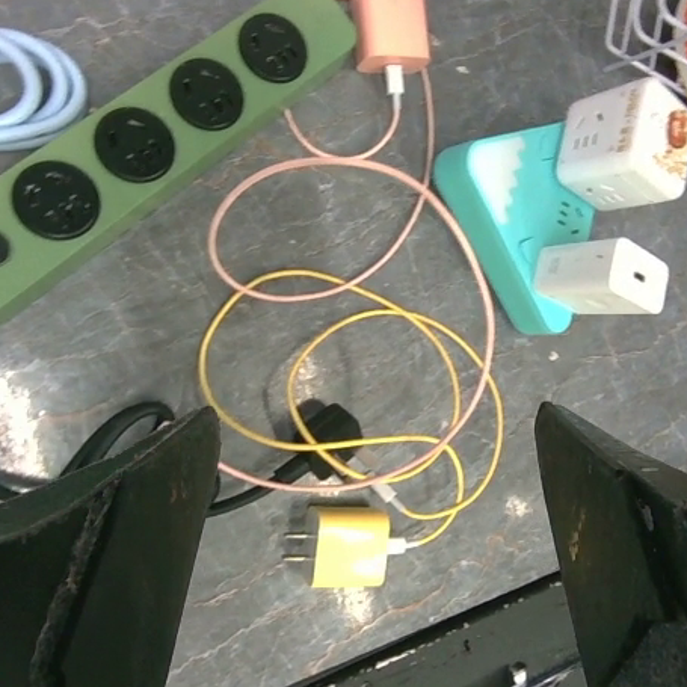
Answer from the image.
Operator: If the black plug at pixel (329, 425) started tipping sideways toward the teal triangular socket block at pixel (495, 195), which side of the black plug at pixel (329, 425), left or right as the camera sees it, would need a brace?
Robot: right
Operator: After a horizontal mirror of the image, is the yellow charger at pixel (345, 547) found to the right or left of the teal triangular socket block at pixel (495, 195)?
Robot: right
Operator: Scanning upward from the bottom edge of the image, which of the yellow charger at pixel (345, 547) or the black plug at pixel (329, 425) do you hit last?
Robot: the black plug
